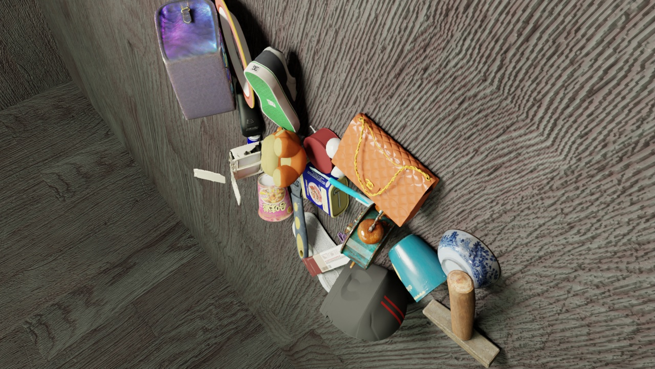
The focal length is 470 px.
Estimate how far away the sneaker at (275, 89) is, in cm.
92.3
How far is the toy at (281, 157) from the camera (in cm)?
96.1
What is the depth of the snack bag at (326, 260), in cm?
114.7
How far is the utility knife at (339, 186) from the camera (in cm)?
93.7
